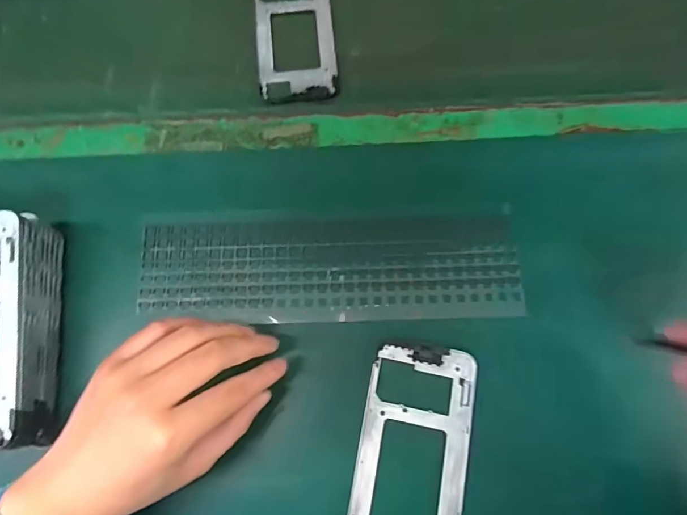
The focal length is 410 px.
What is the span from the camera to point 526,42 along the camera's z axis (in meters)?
0.42

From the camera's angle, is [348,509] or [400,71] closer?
[348,509]

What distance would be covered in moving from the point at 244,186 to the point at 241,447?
20.8cm

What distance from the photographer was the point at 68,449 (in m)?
0.22

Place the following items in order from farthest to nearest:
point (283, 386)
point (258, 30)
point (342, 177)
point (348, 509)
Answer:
1. point (258, 30)
2. point (342, 177)
3. point (283, 386)
4. point (348, 509)

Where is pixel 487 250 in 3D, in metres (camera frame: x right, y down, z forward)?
(0.117, -0.006, 0.344)

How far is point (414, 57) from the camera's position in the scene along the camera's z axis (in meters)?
0.45

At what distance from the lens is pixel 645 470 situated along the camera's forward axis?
312mm

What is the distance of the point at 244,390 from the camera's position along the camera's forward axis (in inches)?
9.52

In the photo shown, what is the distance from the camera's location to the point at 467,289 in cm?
33.3

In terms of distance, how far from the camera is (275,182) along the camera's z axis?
1.166ft

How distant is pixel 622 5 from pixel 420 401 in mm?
437

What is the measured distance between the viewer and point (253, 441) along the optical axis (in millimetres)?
308

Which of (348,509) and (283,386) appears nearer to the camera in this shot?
(348,509)

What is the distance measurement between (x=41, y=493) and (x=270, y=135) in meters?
0.29

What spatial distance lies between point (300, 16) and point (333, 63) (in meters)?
0.07

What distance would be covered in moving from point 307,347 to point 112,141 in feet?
0.83

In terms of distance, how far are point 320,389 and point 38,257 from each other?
0.765 ft

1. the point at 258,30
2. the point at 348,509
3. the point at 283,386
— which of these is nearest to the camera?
the point at 348,509

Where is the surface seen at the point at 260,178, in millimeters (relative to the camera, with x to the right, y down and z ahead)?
(-73, -69, 355)

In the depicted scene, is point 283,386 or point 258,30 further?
point 258,30

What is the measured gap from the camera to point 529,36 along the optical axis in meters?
0.42

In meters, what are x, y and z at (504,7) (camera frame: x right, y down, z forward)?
(0.163, -0.256, 0.423)
